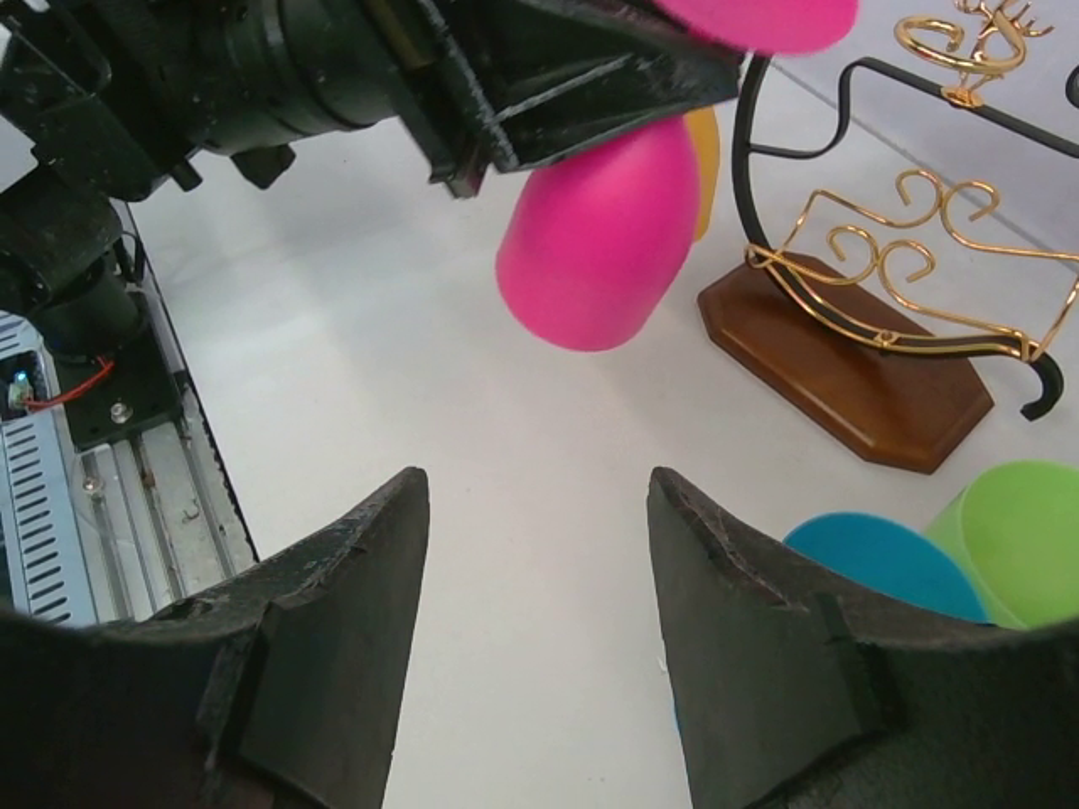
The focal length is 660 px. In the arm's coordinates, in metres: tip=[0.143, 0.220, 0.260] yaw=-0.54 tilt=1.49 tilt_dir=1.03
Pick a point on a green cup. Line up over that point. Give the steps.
Green cup: at (1009, 531)
Spot straight below the gripper: (532, 698)
Error right in the picture ~ 0.209 m
Error up in the picture ~ 0.045 m
Picture right, in the arm's axes = (cos(yaw), sin(yaw)) = (cos(-0.54), sin(-0.54)) = (0.858, -0.514)
Picture up, in the arm's axes = (-sin(yaw), cos(yaw)) = (0.514, 0.858)
Move = error right * picture right + error up * picture up = 0.209 * (0.858, -0.514) + 0.045 * (0.514, 0.858) = (0.202, -0.069) m
New position = tip + move = (0.143, 0.220) + (0.202, -0.069) = (0.345, 0.151) m
Distance to move = sqrt(0.202**2 + (-0.069)**2) = 0.213 m
Lined up before the move (within 0.02 m)? 0.213 >= 0.02, so no
